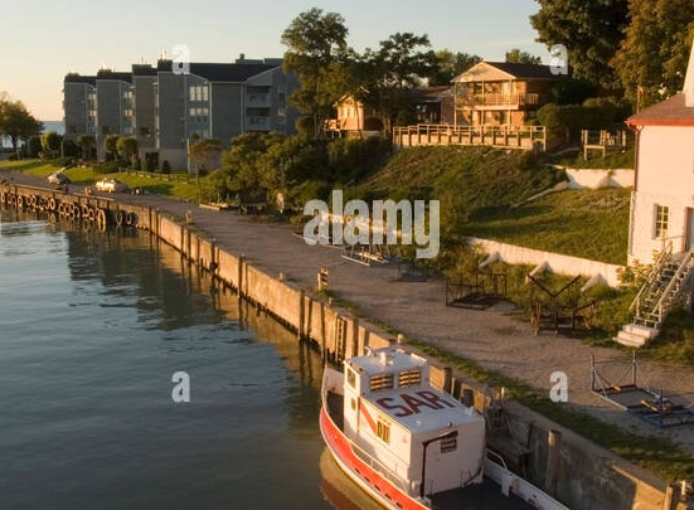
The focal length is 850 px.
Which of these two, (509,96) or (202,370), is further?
(509,96)

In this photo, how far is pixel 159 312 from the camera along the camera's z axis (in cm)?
4797

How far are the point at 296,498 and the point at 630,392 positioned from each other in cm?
1071

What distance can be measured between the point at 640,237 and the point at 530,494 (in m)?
17.7

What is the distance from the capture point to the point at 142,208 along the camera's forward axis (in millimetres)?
78778

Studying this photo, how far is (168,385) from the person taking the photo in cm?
3491

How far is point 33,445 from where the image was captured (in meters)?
28.6

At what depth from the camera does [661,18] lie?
156 feet

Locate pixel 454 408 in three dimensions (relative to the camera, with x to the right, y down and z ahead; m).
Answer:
(3.03, 4.33, 23.66)

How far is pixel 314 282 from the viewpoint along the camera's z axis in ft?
148

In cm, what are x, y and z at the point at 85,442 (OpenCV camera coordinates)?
(-885, 637, 2881)

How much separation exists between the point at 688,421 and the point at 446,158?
4419 centimetres

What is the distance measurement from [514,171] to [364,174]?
16963mm

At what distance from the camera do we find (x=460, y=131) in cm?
6801

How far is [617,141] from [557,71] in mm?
25242

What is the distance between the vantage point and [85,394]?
3372cm

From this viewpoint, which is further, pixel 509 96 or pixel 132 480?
pixel 509 96

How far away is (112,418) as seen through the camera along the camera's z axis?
1221 inches

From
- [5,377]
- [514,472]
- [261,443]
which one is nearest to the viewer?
[514,472]

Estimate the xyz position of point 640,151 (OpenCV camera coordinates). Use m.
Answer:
(12.59, -4.41, 36.13)

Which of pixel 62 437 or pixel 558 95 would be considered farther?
pixel 558 95

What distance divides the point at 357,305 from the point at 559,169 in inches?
859

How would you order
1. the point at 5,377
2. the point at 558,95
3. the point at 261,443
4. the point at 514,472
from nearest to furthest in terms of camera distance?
the point at 514,472, the point at 261,443, the point at 5,377, the point at 558,95
